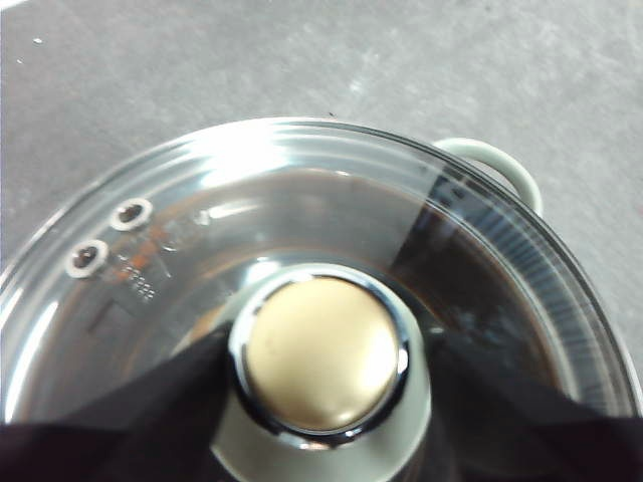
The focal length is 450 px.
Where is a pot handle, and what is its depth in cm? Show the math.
Location: (474, 150)
Edge pixels: (453, 137), (540, 196)
Apparent size = sqrt((540 - 453)**2 + (196 - 137)**2) = 105 px
Real size ~ 5.4 cm
Distance = focal length * real size / apparent size = 450 * 5.4 / 105 = 23.1 cm
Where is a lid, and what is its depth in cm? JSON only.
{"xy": [131, 273], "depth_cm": 20.0}
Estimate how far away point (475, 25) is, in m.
0.47
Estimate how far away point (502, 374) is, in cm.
9.6
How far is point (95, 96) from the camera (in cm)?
40.0
